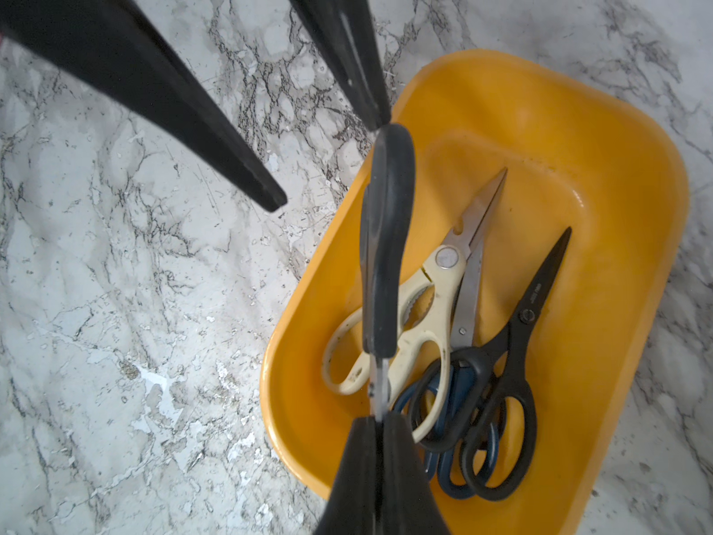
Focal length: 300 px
distance camera to the yellow-orange storage box at (589, 138):
0.175 meters
more distant: the spot at (44, 393) or the spot at (300, 441):
The spot at (44, 393)
farther target (the spot at (602, 113), the spot at (451, 220)):
The spot at (451, 220)
Distance (the spot at (495, 37), the yellow-orange storage box at (589, 138)):
0.132 meters
the spot at (495, 37) depth (from camera):
0.247 meters
more distant: the spot at (700, 251) or the spot at (606, 334):
The spot at (700, 251)
